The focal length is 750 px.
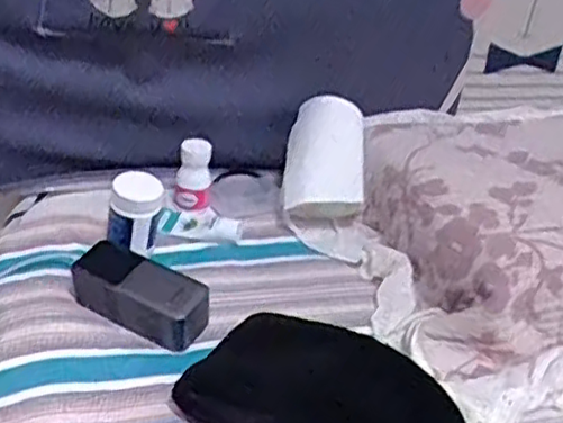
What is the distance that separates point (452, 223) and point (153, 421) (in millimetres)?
364

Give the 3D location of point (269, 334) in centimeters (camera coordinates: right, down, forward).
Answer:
(-1.1, 10.8, 66.3)

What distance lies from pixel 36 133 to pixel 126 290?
0.30 metres

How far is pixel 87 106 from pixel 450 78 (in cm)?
60.9

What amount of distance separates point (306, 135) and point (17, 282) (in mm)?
381

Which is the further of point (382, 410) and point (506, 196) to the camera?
point (506, 196)

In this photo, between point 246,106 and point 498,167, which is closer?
point 498,167

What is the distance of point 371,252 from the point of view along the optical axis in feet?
2.82

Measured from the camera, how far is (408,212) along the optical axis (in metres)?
0.84

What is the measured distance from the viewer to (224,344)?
0.65m

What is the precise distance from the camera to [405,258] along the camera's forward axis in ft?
2.66

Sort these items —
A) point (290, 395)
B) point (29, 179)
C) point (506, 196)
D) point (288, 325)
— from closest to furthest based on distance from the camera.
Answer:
point (290, 395)
point (288, 325)
point (506, 196)
point (29, 179)

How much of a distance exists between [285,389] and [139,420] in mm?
129

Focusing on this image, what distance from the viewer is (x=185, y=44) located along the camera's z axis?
2.936 ft

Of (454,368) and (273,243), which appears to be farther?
(273,243)

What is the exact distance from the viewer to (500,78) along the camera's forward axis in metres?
1.17

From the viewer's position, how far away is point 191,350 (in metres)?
0.70

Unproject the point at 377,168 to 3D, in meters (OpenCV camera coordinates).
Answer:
(0.115, -0.052, 0.909)

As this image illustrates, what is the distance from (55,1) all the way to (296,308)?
1.435ft

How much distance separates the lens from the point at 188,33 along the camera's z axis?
0.89 metres

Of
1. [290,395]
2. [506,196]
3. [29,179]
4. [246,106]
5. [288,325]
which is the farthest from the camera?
[246,106]

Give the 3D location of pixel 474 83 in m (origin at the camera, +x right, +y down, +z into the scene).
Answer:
(0.294, -0.194, 1.155)

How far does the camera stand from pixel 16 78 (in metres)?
0.88
